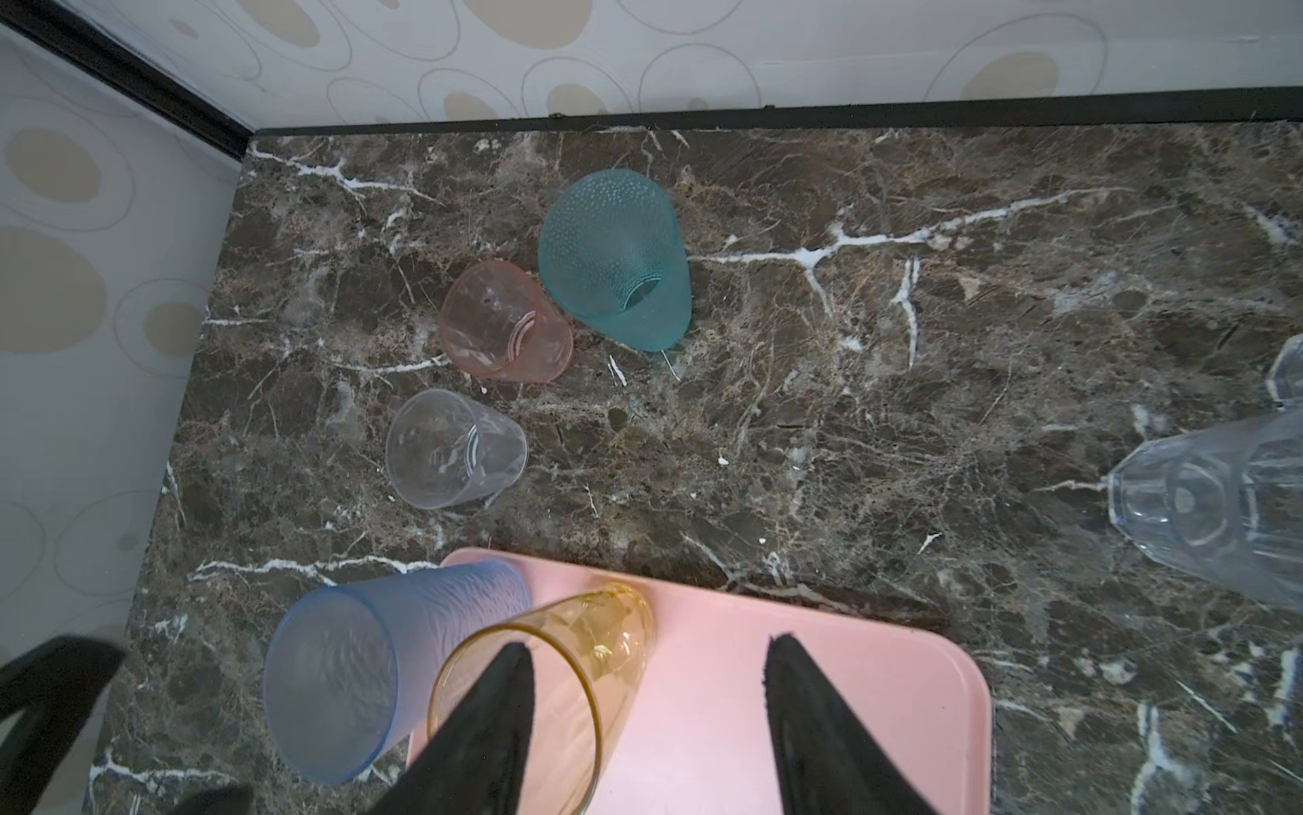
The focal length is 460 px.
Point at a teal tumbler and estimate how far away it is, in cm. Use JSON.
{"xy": [604, 205], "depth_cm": 25.4}
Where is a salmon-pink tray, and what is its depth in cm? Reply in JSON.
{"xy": [694, 754], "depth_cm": 30.3}
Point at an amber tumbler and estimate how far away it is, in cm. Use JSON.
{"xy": [590, 638], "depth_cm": 21.7}
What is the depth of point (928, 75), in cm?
32.5
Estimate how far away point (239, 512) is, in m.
0.437
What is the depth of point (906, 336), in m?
0.306
